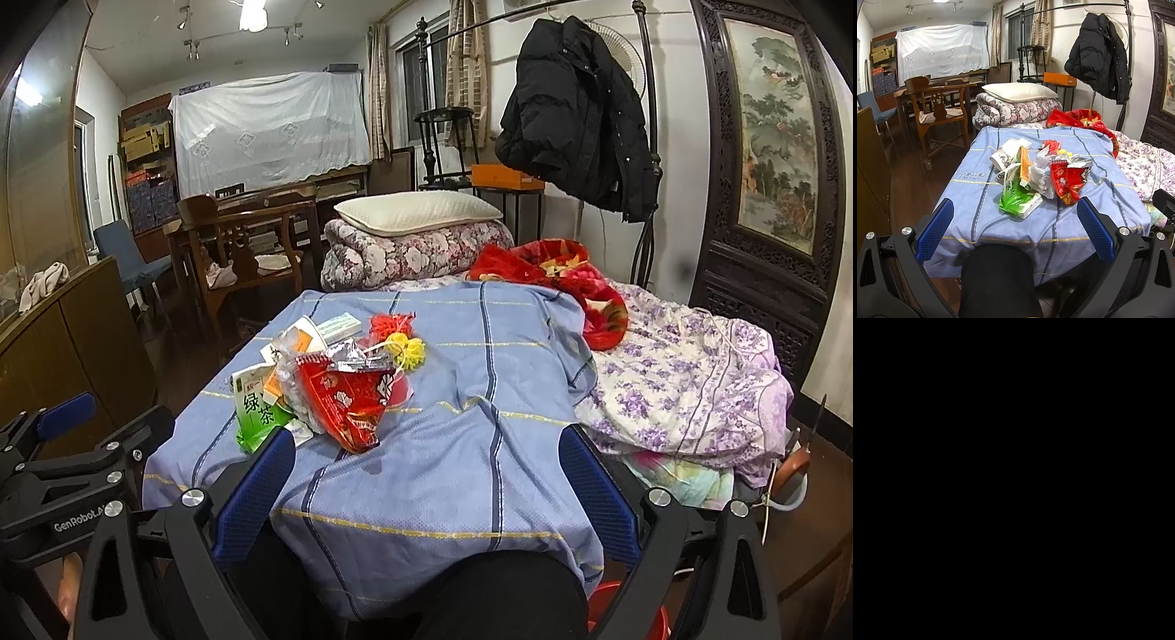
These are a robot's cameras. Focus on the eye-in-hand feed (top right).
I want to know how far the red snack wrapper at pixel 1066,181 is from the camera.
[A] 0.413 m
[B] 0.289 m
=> [B]
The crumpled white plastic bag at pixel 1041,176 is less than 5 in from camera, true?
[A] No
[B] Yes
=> [A]
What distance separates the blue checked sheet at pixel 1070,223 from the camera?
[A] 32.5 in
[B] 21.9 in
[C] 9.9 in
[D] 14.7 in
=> [C]
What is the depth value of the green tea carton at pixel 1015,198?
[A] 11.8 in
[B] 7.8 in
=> [A]
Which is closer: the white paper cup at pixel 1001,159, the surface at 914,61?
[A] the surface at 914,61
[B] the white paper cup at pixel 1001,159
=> [B]
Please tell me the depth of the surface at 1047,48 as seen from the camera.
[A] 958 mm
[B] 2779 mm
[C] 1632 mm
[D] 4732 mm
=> [C]
